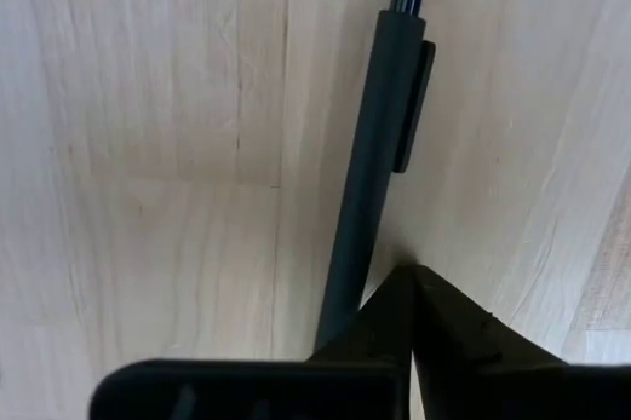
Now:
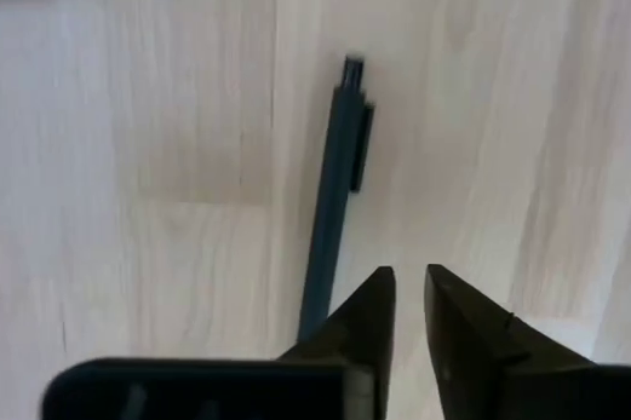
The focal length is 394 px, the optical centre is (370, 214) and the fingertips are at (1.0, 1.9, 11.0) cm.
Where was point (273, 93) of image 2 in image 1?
[287, 19]
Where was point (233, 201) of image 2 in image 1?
[227, 179]
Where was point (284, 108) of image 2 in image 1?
[303, 43]
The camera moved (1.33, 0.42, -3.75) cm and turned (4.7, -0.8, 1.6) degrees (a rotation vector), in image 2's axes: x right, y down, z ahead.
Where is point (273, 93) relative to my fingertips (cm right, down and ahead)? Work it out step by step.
Same point in image 1: (287, 19)
Lens distortion: small
Corrected for the turn = (287, 19) rotated by (-4.7, 0.8, -1.6) degrees = (291, 60)
Disparity in y = 60 − 93 = -33 px
Pixels from centre = 60 − 214 = -154 px
Depth = (focal length × move down − pixels from centre × move ahead) / disparity = (394 × 0.42 − (-154) × (-3.75)) / (-33) = (165.48 − 577.5) / (-33) = -412.02 / (-33) = 12.5 cm
Right of the camera = (x − centre x) × depth / focal length = (273 − 370) × 12.5 / 394 = -3.1 cm
Down from the camera = (y − centre y) × depth / focal length = (93 − 214) × 12.5 / 394 = -3.8 cm
Offset = (right, down, depth) − fingertips = (-3.1, -3.8, 12.5) − (1.0, 1.9, 11.0) = (-4.1, -5.7, 1.5) cm
Would closing now pinch that exact spot? no
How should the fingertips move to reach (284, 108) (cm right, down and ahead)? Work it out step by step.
Same point in image 1: (303, 43)
Lens distortion: small
Corrected for the turn = (303, 43) rotated by (-4.7, 0.8, -1.6) degrees = (306, 82)
Disparity in y = 82 − 108 = -26 px
Pixels from centre = 82 − 214 = -132 px
Depth = (focal length × move down − pixels from centre × move ahead) / disparity = (394 × 0.42 − (-132) × (-3.75)) / (-26) = (165.48 − 495) / (-26) = -329.52 / (-26) = 12.7 cm
Right of the camera = (x − centre x) × depth / focal length = (284 − 370) × 12.7 / 394 = -2.8 cm
Down from the camera = (y − centre y) × depth / focal length = (108 − 214) × 12.7 / 394 = -3.4 cm
Offset = (right, down, depth) − fingertips = (-2.8, -3.4, 12.7) − (1.0, 1.9, 11.0) = (-3.8, -5.3, 1.7) cm
Would closing now pinch that exact spot? no
